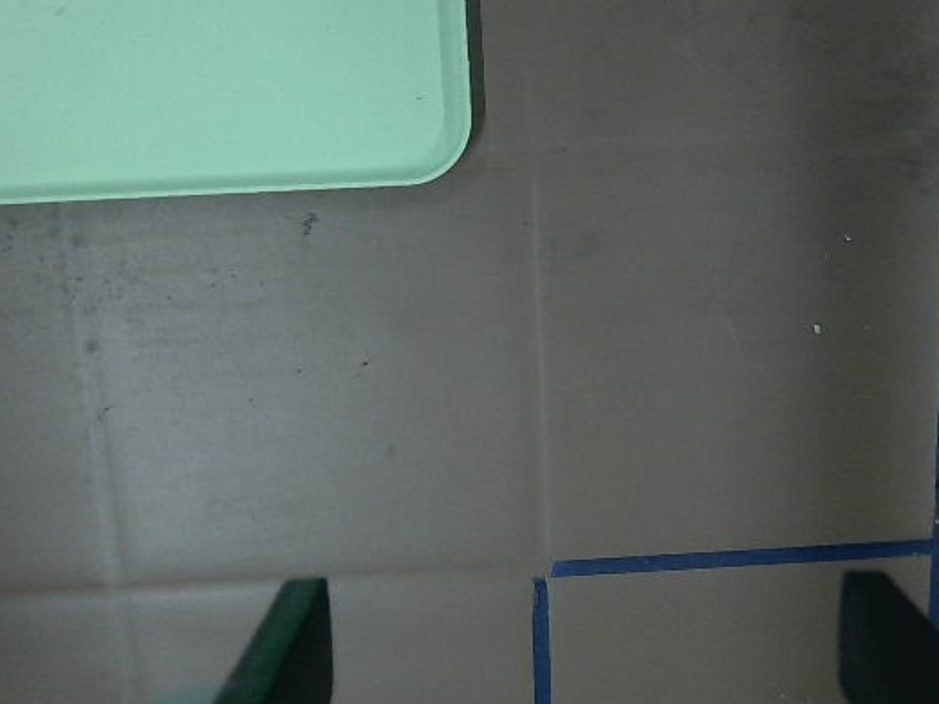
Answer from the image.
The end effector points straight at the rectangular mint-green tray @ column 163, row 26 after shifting 20 cm left and 17 cm up.
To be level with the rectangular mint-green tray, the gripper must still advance 28 cm.
